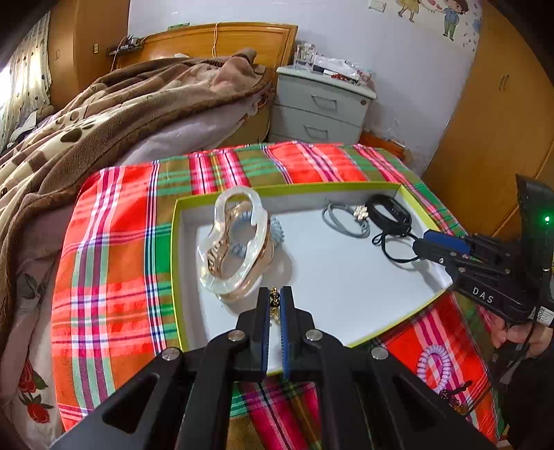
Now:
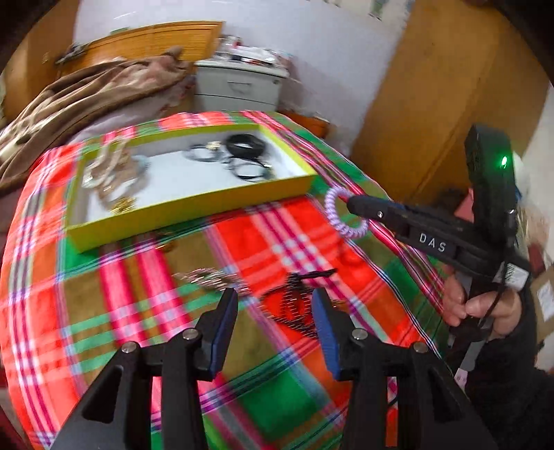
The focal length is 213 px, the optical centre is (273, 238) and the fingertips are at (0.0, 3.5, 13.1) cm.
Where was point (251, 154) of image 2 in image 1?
[400, 230]
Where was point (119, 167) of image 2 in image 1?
[260, 256]
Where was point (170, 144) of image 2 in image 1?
[304, 201]
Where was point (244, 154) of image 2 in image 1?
[393, 231]
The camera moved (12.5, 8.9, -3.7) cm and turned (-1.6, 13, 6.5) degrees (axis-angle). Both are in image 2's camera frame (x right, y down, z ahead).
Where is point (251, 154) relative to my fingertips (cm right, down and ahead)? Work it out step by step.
In image 1: (400, 230)
Lens distortion: too large to triangulate
Depth by eye ~ 28.2 cm
Right of the camera ~ -3.2 cm
Down from the camera ~ -11.7 cm
From the fingertips = (right, down, depth) - fingertips = (-3.2, -11.7, 28.2) - (0.0, 3.5, 13.1) = (-3.2, -15.2, 15.1) cm
Between the fingers? no
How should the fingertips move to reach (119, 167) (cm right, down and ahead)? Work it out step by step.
In image 1: (260, 256)
Lens distortion: too large to triangulate
Depth by eye ~ 18.2 cm
Right of the camera ~ -17.1 cm
Down from the camera ~ -7.9 cm
From the fingertips = (right, down, depth) - fingertips = (-17.1, -7.9, 18.2) - (0.0, 3.5, 13.1) = (-17.1, -11.4, 5.1) cm
Between the fingers? no
